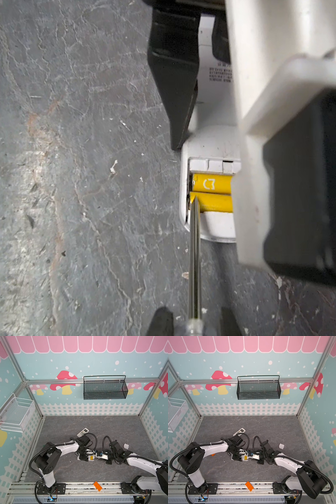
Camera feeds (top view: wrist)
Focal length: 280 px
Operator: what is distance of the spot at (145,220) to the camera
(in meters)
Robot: Estimated at 0.169 m.
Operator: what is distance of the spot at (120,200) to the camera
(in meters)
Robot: Estimated at 0.172 m.
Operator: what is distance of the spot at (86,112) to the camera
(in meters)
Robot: Estimated at 0.190 m.
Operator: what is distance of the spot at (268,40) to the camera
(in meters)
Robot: Estimated at 0.075 m.
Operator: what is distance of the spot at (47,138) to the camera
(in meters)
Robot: Estimated at 0.183 m.
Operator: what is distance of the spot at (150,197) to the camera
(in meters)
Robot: Estimated at 0.174 m.
